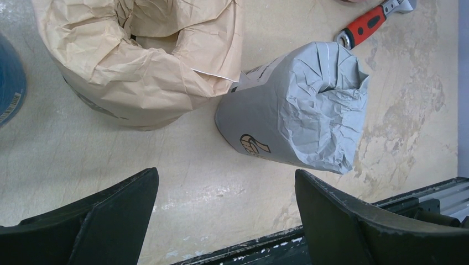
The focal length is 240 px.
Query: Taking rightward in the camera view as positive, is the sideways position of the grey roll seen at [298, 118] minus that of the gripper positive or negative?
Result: Positive.
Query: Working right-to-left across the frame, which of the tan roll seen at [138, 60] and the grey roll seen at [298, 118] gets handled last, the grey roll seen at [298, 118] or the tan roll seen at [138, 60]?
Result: The tan roll.
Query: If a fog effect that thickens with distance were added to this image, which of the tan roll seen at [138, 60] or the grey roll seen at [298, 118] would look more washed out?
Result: The grey roll.
